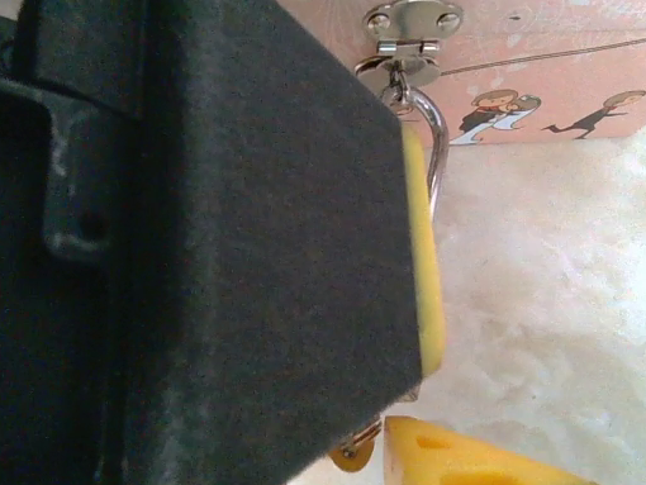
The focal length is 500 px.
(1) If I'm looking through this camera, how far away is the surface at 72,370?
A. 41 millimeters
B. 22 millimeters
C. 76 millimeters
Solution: A. 41 millimeters
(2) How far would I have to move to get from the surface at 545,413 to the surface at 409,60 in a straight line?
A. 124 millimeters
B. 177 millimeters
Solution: A. 124 millimeters
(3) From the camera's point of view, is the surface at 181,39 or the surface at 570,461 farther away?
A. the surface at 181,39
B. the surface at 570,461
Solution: B. the surface at 570,461
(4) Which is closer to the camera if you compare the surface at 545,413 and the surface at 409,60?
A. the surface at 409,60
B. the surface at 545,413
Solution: A. the surface at 409,60
